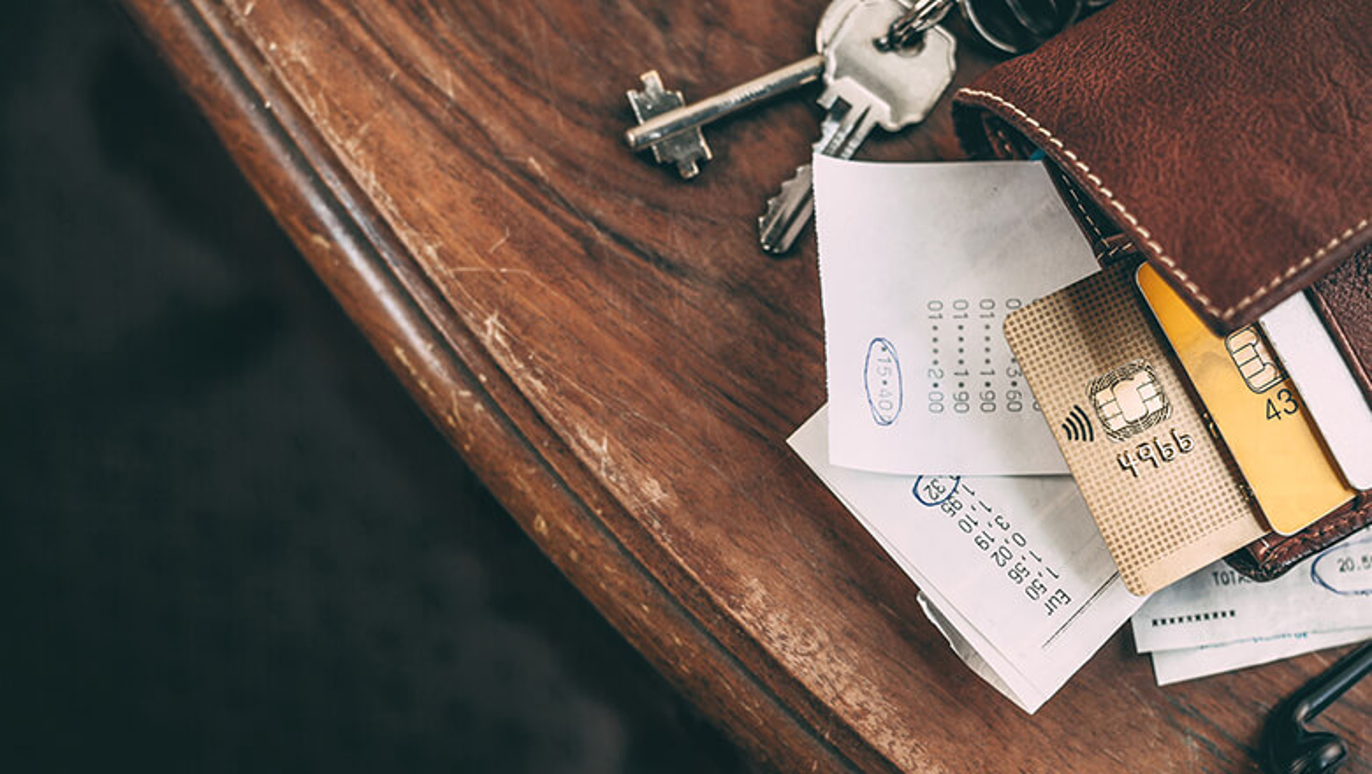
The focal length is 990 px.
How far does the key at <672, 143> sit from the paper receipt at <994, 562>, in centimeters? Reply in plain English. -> The real-world distance between the paper receipt at <994, 562> and the key at <672, 143> is approximately 9.9 centimetres.
